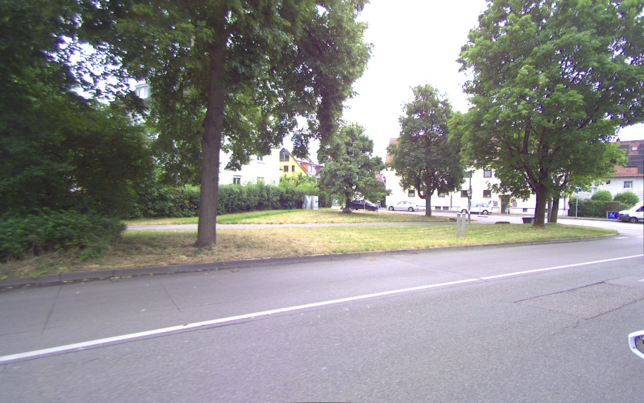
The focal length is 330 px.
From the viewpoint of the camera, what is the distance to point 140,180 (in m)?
10.3

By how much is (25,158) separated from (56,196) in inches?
64.0

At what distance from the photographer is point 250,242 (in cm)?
967

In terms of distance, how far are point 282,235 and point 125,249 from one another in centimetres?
509

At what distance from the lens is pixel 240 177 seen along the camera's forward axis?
30.7 metres

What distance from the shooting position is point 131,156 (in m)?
9.42

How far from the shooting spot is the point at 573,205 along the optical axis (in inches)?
1719

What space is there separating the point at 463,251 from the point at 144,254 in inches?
382

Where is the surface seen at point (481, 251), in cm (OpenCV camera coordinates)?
(552, 159, 1164)

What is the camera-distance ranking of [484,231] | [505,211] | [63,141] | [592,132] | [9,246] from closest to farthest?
1. [9,246]
2. [63,141]
3. [484,231]
4. [592,132]
5. [505,211]

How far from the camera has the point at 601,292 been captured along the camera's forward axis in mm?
6149

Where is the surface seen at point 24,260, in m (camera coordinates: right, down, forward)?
(-5.76, 1.04, 6.35)

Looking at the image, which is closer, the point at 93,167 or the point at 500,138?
the point at 93,167

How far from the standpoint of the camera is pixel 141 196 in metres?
18.8

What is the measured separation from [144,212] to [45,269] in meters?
14.2

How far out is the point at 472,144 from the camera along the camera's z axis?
18674mm

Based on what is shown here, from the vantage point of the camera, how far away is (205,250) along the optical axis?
8529mm

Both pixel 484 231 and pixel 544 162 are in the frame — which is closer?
pixel 484 231

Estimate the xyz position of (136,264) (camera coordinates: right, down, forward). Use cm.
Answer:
(-403, 125, 708)

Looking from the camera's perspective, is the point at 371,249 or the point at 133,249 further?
the point at 371,249

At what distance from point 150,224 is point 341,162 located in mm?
15572

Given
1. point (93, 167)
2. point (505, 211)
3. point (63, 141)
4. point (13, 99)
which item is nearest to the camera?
point (13, 99)

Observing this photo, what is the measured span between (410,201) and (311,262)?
40286mm
